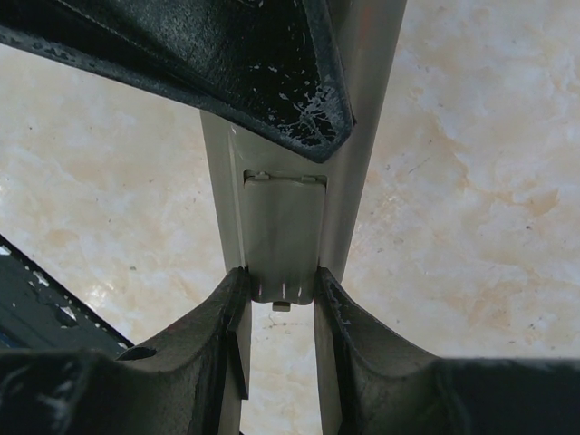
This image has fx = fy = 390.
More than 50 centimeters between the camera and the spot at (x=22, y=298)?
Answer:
No
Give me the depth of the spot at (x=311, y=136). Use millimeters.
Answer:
About 87 millimeters
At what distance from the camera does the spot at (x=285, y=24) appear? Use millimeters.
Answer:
About 70 millimeters
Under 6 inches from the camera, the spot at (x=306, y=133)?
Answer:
Yes
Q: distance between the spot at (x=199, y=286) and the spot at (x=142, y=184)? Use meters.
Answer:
About 0.080 meters
